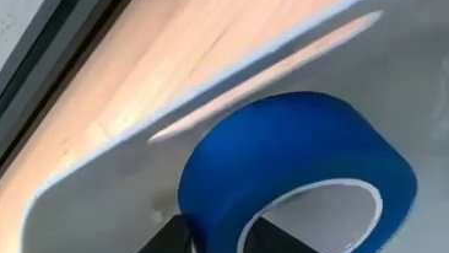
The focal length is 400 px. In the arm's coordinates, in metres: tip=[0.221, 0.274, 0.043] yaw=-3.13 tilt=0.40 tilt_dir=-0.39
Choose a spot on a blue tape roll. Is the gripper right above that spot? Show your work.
Blue tape roll: at (297, 184)
Spot straight below the gripper: (214, 228)
Gap right in the picture ≈ 0.021 m
Gap up in the picture ≈ 0.017 m
Picture right, in the arm's axes = (cos(yaw), sin(yaw)) = (cos(-3.13), sin(-3.13)) = (-1.000, -0.012)
Picture up, in the arm's axes = (-sin(yaw), cos(yaw)) = (0.012, -1.000)
Move = gap right × picture right + gap up × picture up = 0.021 × (-1.000, -0.012) + 0.017 × (0.012, -1.000) = (-0.021, -0.017) m
Goal = tip + move = (0.221, 0.274) + (-0.021, -0.017) = (0.200, 0.257) m
Length of the move = √((-0.021)² + (-0.017)²) = 0.027 m
Lined up (within 0.02 m)? 0.027 ≥ 0.02, so no
